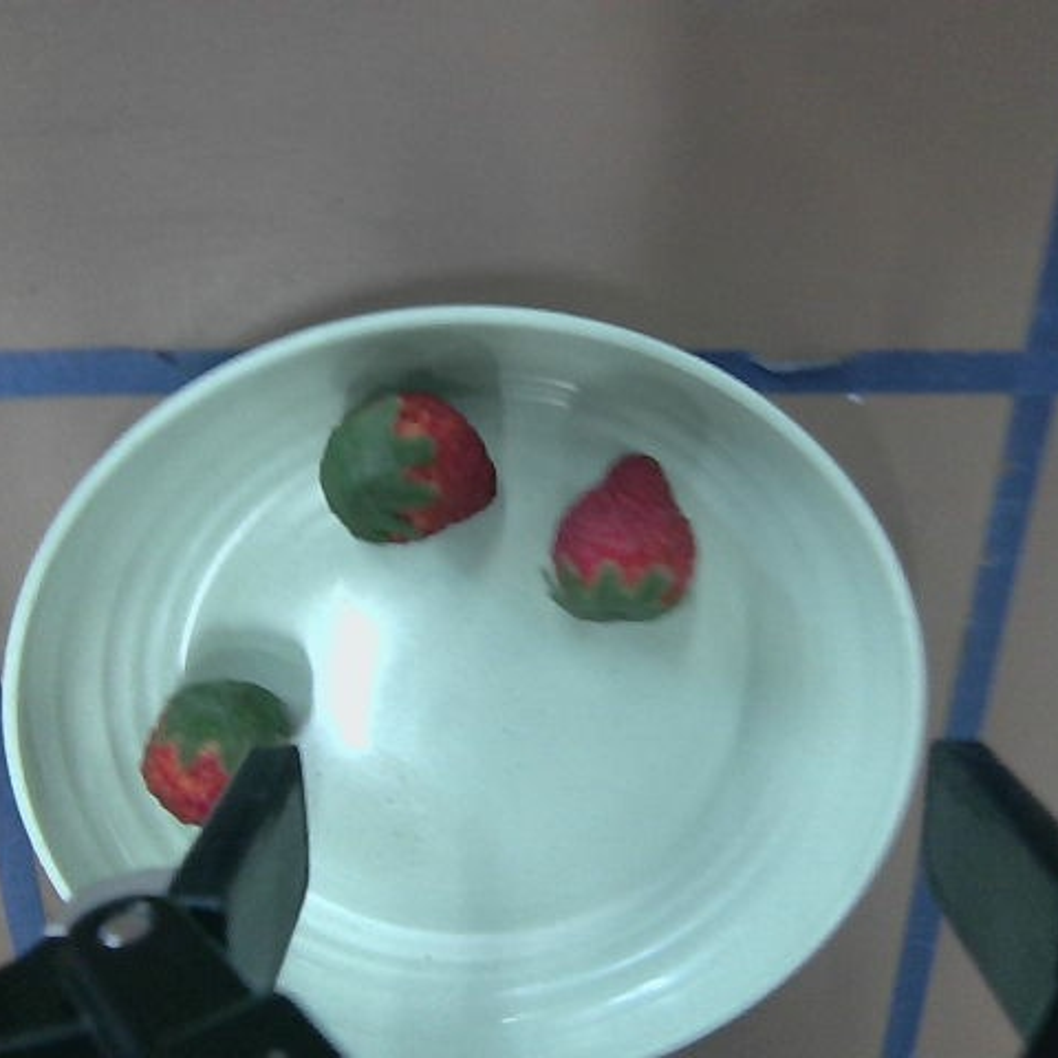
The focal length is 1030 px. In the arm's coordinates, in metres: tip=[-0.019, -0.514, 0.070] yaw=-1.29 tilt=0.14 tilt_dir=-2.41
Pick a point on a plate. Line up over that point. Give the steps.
Plate: at (591, 832)
Spot straight below the gripper: (582, 627)
Error right in the picture ≈ 0.003 m
Error up in the picture ≈ -0.062 m
Picture right, in the arm's axes = (cos(yaw), sin(yaw)) = (cos(-1.29), sin(-1.29)) = (0.277, -0.961)
Picture up, in the arm's axes = (-sin(yaw), cos(yaw)) = (0.961, 0.277)
Move = error right × picture right + error up × picture up = 0.003 × (0.277, -0.961) + (-0.062) × (0.961, 0.277) = (-0.059, -0.020) m
Goal = tip + move = (-0.019, -0.514) + (-0.059, -0.020) = (-0.078, -0.534) m
Distance to move = √((-0.059)² + (-0.020)²) = 0.062 m
Lined up already (within 0.02 m)? 0.062 ≥ 0.02, so no
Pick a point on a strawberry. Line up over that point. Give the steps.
Strawberry: at (624, 545)
Spot straight below the gripper: (582, 627)
Error right in the picture ≈ 0.008 m
Error up in the picture ≈ 0.020 m
Picture right, in the arm's axes = (cos(yaw), sin(yaw)) = (cos(-1.29), sin(-1.29)) = (0.277, -0.961)
Picture up, in the arm's axes = (-sin(yaw), cos(yaw)) = (0.961, 0.277)
Move = error right × picture right + error up × picture up = 0.008 × (0.277, -0.961) + 0.020 × (0.961, 0.277) = (0.021, -0.002) m
Goal = tip + move = (-0.019, -0.514) + (0.021, -0.002) = (0.002, -0.516) m
Distance to move = √(0.021² + (-0.002)²) = 0.021 m
Lined up already (within 0.02 m)? 0.021 ≥ 0.02, so no
